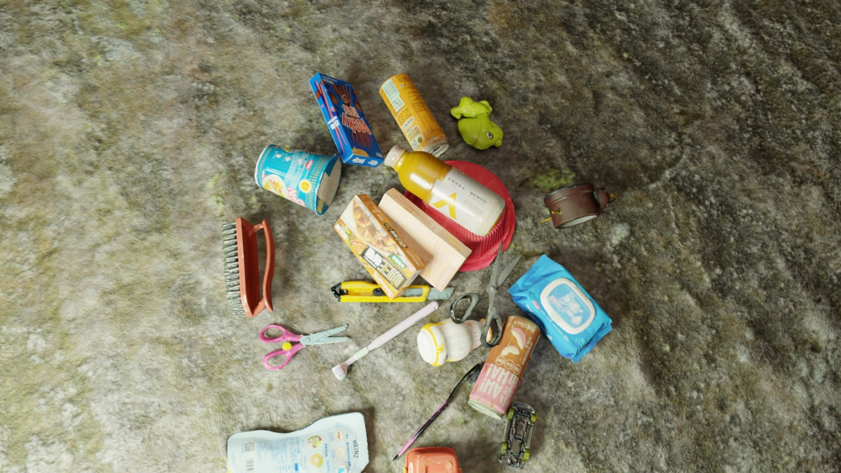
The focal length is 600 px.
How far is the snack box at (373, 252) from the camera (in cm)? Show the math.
Edge pixels: (346, 207), (409, 285)
Real size across the view ≈ 15.2 cm
Size in the image = sqrt((409 - 346)^2 + (285 - 207)^2) = 100 px
Distance from the camera = focal length * real size / size in the image = 600 * 15.2 / 100 = 91.2 cm
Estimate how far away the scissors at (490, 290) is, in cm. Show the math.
Edge pixels: (517, 256), (466, 319)
Real size across the view ≈ 12.2 cm
Size in the image = sqrt((517 - 466)^2 + (319 - 256)^2) = 81 px
Distance from the camera = focal length * real size / size in the image = 600 * 12.2 / 81 = 90.4 cm
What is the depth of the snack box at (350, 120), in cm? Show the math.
Edge pixels: (324, 74), (365, 166)
Real size across the view ≈ 16.3 cm
Size in the image = sqrt((365 - 324)^2 + (166 - 74)^2) = 101 px
Distance from the camera = focal length * real size / size in the image = 600 * 16.3 / 101 = 96.8 cm
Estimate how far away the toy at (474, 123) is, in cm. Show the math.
Edge pixels: (464, 96), (487, 148)
Real size across the view ≈ 9.8 cm
Size in the image = sqrt((487 - 464)^2 + (148 - 96)^2) = 57 px
Distance from the camera = focal length * real size / size in the image = 600 * 9.8 / 57 = 103.2 cm
